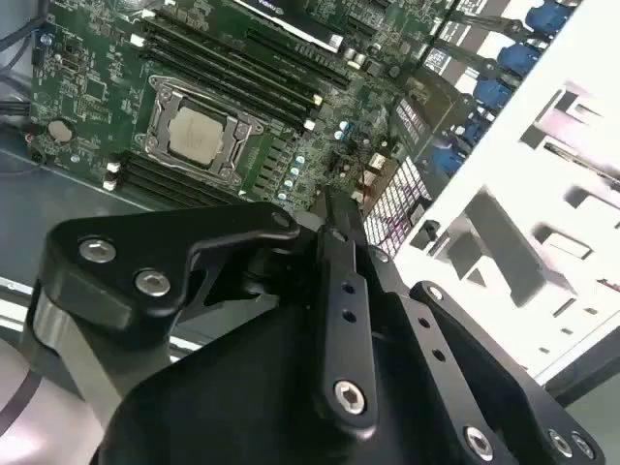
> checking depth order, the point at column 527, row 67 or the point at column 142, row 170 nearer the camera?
point at column 527, row 67
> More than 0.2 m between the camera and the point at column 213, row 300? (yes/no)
No.
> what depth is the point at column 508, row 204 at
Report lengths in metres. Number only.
0.382
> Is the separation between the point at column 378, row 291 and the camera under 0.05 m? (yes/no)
No.
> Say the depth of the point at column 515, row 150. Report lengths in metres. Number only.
0.352
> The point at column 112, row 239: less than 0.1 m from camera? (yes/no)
Yes.
